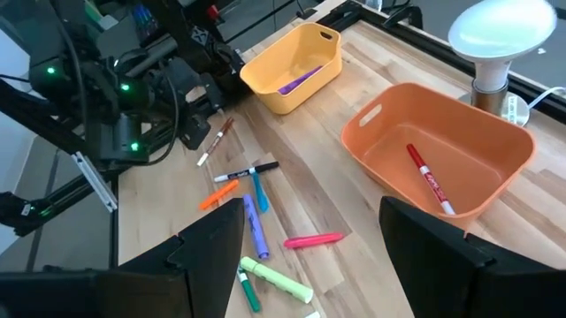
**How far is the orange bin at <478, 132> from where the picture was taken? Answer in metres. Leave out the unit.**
0.372

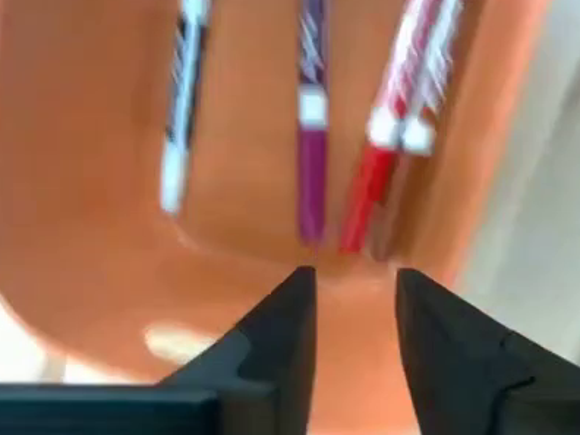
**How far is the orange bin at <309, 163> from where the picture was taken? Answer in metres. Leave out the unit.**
0.187

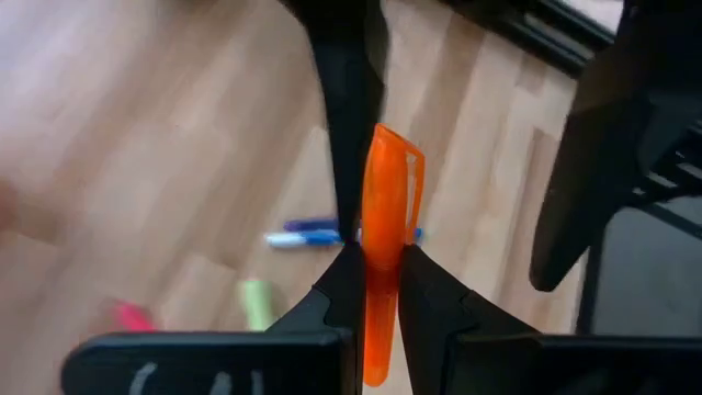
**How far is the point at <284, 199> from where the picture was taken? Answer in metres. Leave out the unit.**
0.302

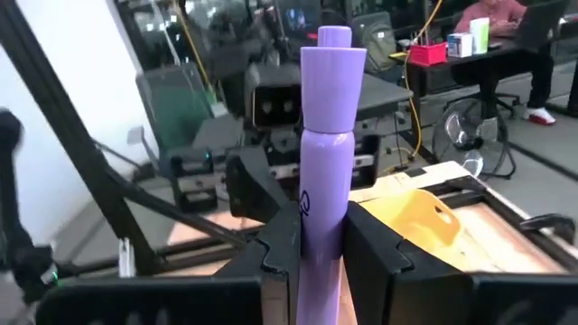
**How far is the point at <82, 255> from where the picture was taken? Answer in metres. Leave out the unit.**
2.392

